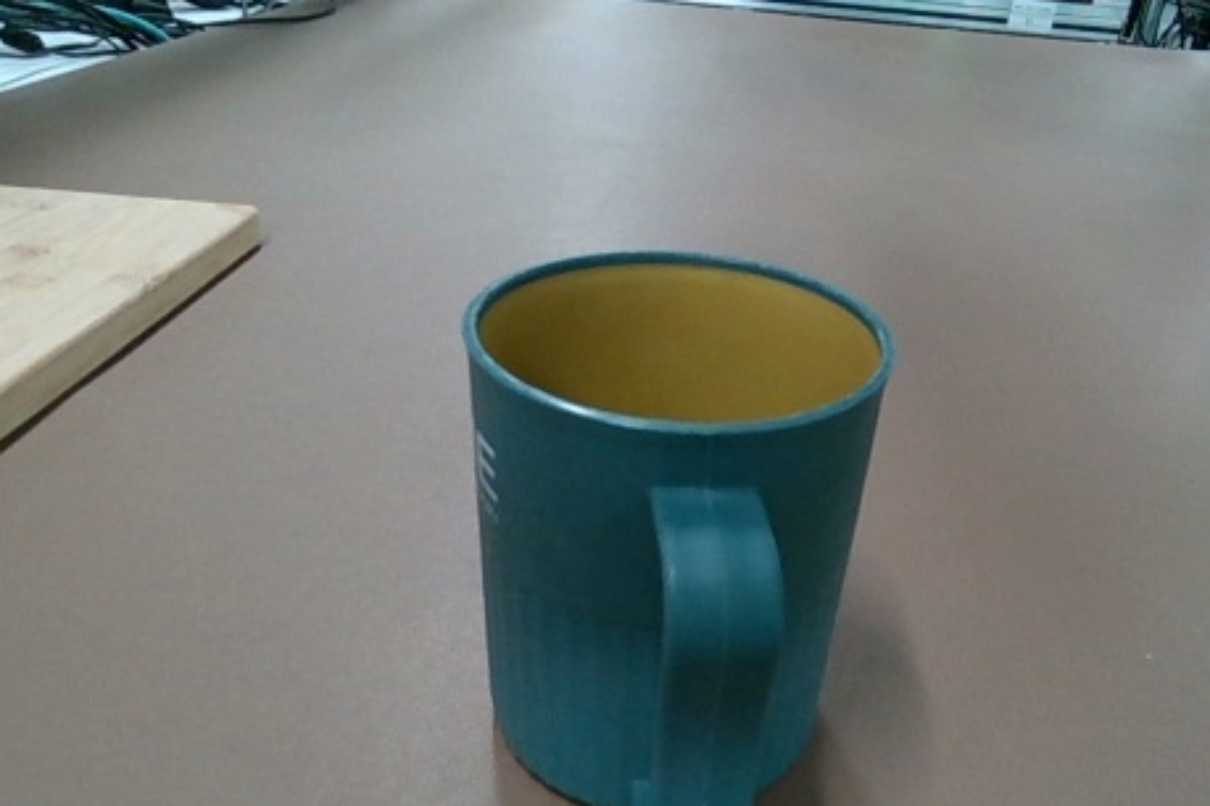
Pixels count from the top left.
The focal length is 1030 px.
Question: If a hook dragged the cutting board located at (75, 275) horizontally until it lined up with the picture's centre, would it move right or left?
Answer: Right

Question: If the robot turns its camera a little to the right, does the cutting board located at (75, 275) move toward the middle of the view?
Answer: No

